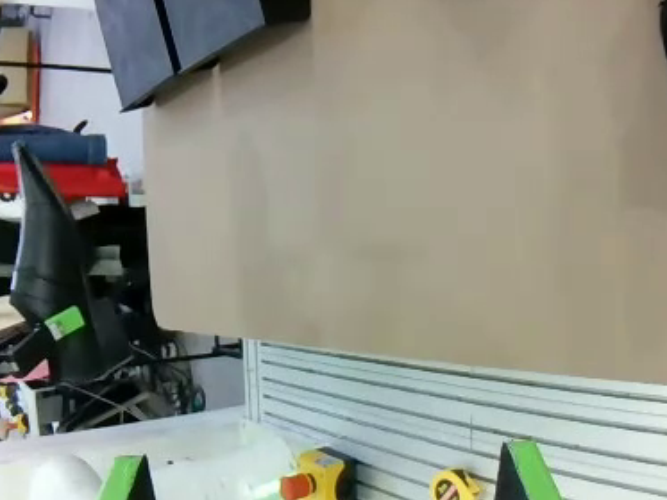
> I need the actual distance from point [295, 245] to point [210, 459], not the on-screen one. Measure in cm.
Roughly 41.4 cm.
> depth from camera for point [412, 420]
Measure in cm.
Roughly 80.1 cm.
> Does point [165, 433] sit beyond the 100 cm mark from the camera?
Yes.
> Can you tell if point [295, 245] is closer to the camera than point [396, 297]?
No.
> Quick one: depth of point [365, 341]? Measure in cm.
Roughly 65.8 cm.
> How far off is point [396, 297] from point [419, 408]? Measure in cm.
Roughly 23.4 cm.
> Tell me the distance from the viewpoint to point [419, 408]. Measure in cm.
Roughly 79.2 cm.
